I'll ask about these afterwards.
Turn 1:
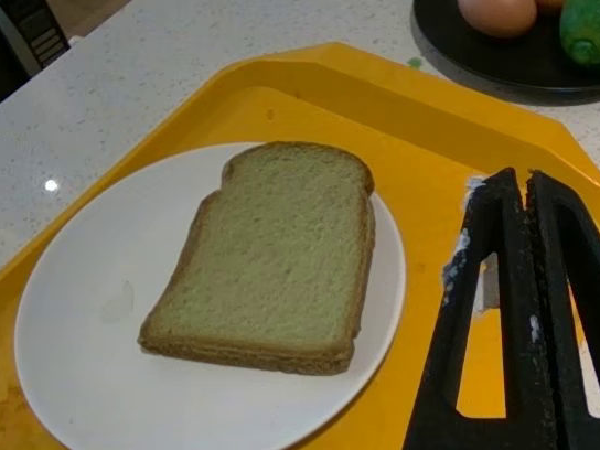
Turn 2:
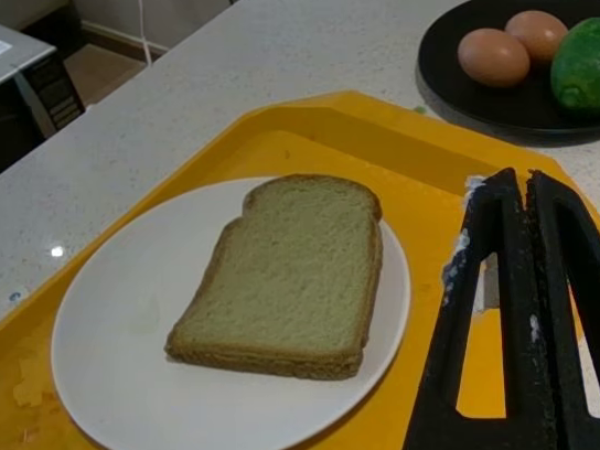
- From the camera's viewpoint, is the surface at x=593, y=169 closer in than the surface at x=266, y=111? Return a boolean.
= true
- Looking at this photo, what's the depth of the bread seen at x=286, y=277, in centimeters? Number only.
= 43.7
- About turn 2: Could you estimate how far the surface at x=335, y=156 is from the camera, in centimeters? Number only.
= 54.1
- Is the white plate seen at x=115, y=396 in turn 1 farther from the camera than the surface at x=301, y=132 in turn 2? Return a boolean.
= false
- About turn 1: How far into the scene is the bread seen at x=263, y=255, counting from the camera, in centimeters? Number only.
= 40.1
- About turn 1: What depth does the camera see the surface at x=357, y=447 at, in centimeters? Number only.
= 35.2
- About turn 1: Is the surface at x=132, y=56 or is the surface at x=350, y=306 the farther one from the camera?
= surface at x=132, y=56
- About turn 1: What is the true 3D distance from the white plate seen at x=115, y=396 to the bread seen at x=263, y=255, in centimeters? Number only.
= 10.1
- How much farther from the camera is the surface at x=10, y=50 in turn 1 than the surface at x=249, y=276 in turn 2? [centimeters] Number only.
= 132.2
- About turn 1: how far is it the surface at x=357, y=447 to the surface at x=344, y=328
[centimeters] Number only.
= 5.9
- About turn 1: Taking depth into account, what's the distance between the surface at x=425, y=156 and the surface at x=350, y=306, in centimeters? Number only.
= 13.6
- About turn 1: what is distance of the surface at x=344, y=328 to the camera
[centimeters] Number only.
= 36.3
